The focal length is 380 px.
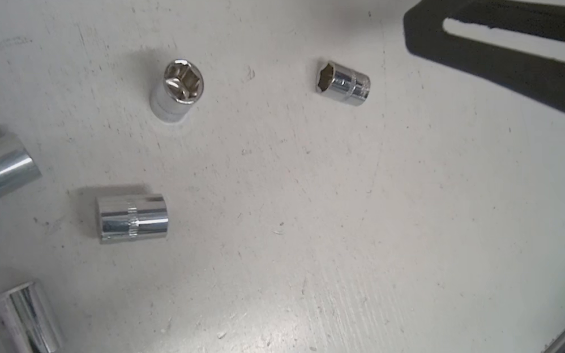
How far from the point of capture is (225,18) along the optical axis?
19.2 cm

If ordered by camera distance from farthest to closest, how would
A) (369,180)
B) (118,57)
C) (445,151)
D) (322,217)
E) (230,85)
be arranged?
(445,151)
(369,180)
(322,217)
(230,85)
(118,57)

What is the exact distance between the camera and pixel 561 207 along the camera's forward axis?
352mm

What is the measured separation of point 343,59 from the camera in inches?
9.18

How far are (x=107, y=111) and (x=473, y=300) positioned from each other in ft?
0.848

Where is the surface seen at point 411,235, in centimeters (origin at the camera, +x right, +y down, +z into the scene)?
(7.9, 3.6, 24.7)

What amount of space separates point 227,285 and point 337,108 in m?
0.113

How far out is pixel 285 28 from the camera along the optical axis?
0.212 m

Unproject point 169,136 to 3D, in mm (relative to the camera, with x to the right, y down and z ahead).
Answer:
(-51, -16, 169)

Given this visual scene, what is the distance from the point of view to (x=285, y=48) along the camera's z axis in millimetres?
210

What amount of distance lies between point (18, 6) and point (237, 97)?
95 millimetres

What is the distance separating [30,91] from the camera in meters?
0.140

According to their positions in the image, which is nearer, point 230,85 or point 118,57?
point 118,57

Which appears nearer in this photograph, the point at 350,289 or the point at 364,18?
the point at 350,289

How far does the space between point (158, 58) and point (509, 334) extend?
0.300 m

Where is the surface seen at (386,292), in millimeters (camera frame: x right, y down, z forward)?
(61, 66, 229)

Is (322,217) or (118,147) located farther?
(322,217)

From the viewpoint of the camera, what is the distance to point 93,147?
150mm

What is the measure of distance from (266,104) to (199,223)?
0.068 metres

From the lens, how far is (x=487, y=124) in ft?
0.997

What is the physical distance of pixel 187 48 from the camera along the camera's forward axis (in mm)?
179

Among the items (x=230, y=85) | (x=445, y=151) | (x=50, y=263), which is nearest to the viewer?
(x=50, y=263)
